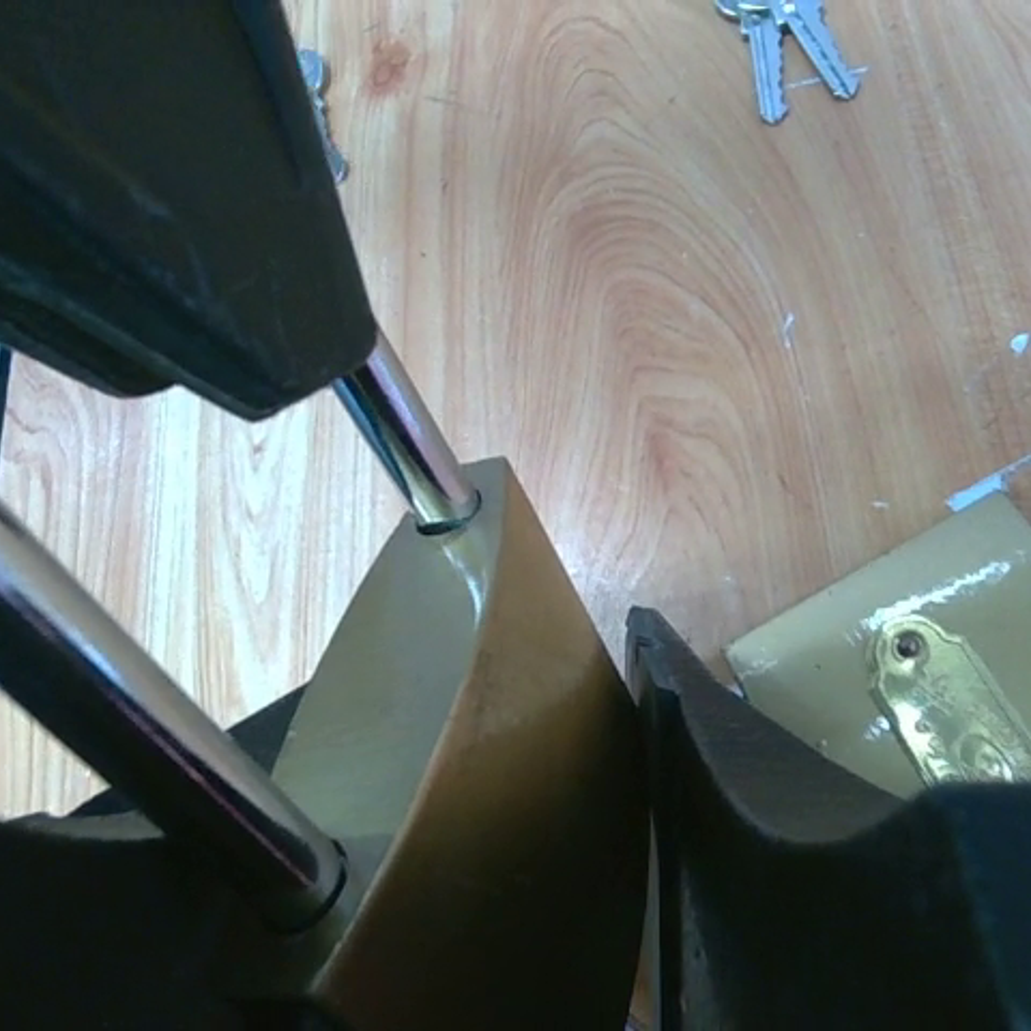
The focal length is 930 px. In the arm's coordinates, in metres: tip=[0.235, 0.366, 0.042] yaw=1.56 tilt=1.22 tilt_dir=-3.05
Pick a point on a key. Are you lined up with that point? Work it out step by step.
Key: pixel (828, 65)
Going straight down, the gripper lands at: (525, 631)
Offset right in the image ≈ 0.058 m
Offset up in the image ≈ 0.115 m
Image right, in the arm's axes = (cos(yaw), sin(yaw)) = (cos(1.56), sin(1.56)) = (0.011, 1.000)
Image up, in the arm's axes = (-sin(yaw), cos(yaw)) = (-1.000, 0.011)
Move = offset right × image right + offset up × image up = 0.058 × (0.011, 1.000) + 0.115 × (-1.000, 0.011) = (-0.114, 0.059) m
New position = tip + move = (0.235, 0.366) + (-0.114, 0.059) = (0.121, 0.425) m
Length of the move = √((-0.114)² + 0.059²) = 0.128 m
Lined up (within 0.02 m)? 0.128 ≥ 0.02, so no
